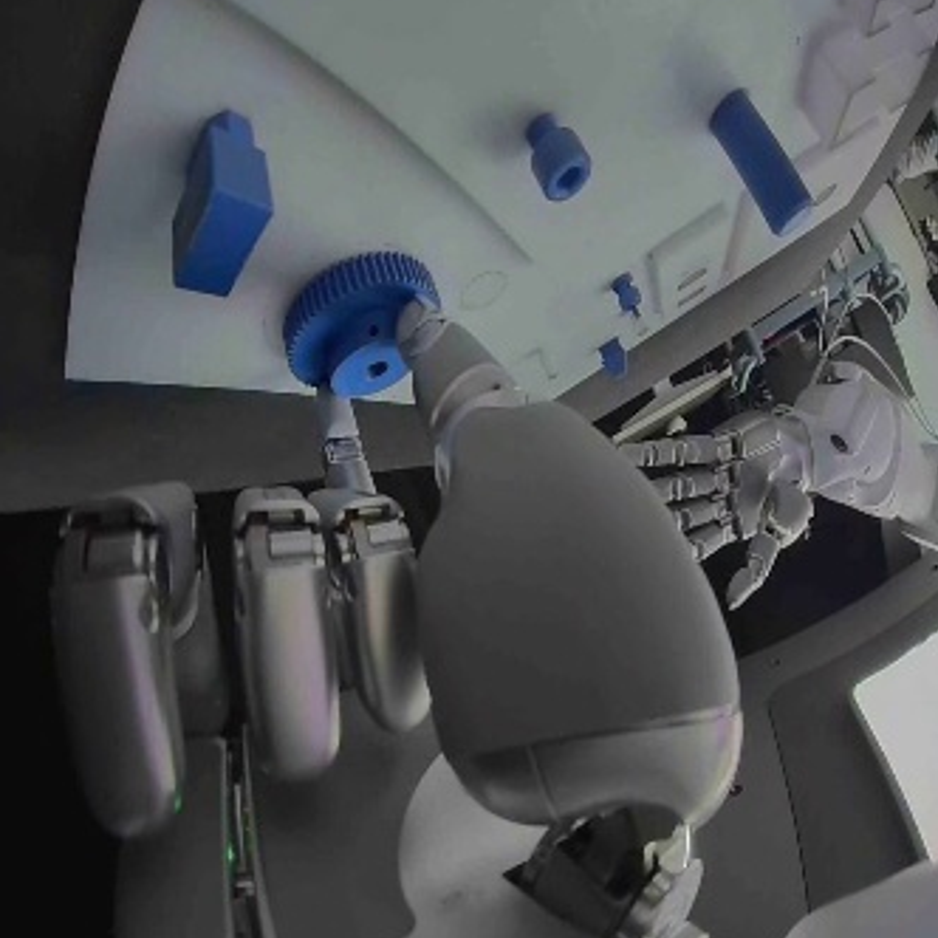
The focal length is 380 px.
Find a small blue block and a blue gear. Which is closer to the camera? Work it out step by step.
Small blue block: pixel (221, 213), depth ≈ 5.3 cm
Blue gear: pixel (340, 326), depth ≈ 12.4 cm
Compare the depths: 5.3 < 12.4
Answer: small blue block
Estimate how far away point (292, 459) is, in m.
0.249
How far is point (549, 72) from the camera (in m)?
0.064
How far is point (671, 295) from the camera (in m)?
0.227
